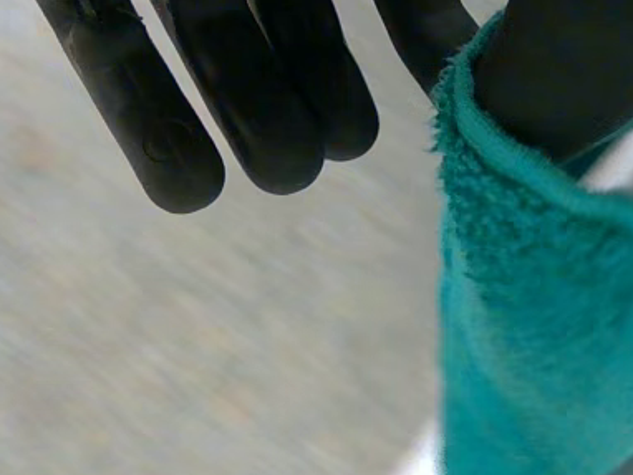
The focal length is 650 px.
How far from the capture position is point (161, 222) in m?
0.549

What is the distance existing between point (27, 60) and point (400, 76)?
1.051 feet

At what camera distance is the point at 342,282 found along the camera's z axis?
56.7cm

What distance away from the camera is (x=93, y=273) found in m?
0.539

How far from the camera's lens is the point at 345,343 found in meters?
0.564

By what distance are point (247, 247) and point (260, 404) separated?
0.429 feet

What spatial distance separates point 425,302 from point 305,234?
0.122m

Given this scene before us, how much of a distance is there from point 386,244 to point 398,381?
120 millimetres

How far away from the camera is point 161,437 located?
0.536 meters

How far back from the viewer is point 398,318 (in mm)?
572

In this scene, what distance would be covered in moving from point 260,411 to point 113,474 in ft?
0.402

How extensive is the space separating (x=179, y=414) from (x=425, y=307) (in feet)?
0.736

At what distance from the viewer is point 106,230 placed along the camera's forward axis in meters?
0.543

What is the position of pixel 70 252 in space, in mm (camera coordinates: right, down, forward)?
(-198, 11, 537)

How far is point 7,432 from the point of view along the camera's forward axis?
0.521 m

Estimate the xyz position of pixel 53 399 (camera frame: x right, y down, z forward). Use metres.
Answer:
(-0.205, 0.126, 0.527)

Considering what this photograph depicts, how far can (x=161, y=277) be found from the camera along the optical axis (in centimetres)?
54.6

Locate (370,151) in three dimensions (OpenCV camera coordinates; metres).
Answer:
(0.049, -0.078, 0.582)
